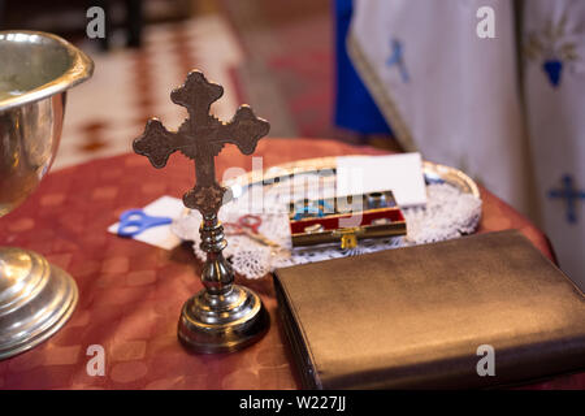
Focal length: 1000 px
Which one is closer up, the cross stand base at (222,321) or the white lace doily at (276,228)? the cross stand base
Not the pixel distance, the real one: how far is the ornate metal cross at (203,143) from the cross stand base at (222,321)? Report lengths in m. 0.175 m
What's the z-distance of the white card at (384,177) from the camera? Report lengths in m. 1.187 m
